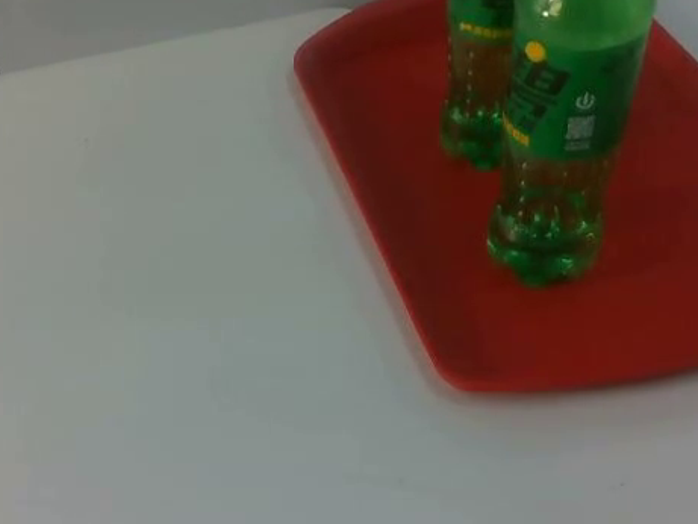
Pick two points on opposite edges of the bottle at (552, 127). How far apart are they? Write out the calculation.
Real size ≈ 5.5 cm
Opposite edges: (505, 122), (620, 135)
Apparent size = √((620 - 505)² + (135 - 122)²) = 116 px
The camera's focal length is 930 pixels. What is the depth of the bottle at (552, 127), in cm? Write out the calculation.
Depth = focal length × real size / apparent size = 930 × 5.5 / 116 = 44.1 cm
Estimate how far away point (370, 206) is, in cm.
58.0
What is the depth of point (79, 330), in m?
0.548
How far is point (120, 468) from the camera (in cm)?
48.3
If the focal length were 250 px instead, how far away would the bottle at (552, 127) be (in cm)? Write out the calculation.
Depth = focal length × real size / apparent size = 250 × 5.5 / 116 = 11.9 cm
